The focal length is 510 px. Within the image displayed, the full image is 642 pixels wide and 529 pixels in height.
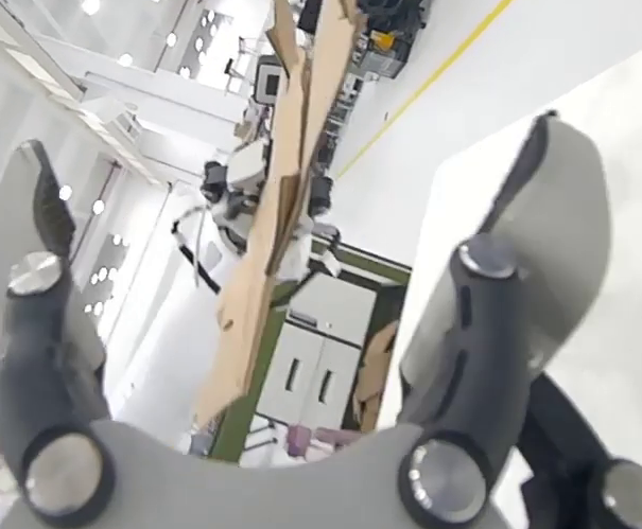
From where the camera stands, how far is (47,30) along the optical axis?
451.6 cm

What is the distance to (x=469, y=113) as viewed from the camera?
7.767 ft

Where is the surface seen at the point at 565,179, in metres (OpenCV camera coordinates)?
(0.041, -0.014, 0.087)

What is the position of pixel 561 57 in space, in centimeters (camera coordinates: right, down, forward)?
(80.3, -66.9, 162.1)

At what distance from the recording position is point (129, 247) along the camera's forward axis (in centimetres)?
678.5

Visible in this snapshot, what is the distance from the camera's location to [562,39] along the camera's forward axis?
163.5 cm

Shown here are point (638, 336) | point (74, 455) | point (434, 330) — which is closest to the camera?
point (74, 455)

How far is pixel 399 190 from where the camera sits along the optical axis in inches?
124.62

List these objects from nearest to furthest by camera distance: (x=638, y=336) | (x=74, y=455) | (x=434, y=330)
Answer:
(x=74, y=455)
(x=434, y=330)
(x=638, y=336)

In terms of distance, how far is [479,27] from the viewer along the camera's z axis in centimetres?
252.9

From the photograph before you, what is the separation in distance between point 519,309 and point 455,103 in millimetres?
2721

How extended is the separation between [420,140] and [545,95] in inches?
55.10

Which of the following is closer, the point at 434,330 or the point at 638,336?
the point at 434,330

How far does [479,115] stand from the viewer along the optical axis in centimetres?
223.9

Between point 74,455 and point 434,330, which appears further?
point 434,330

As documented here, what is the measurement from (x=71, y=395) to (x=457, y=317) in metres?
0.057

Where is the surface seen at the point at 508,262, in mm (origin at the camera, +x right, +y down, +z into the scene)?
(28, 0, 83)

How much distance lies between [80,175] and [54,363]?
7304mm

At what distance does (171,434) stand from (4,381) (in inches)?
14.30

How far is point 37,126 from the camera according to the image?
5.450 m

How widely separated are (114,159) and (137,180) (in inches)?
17.67

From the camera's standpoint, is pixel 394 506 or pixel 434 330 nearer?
pixel 394 506

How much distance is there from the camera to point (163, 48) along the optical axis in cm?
597.2
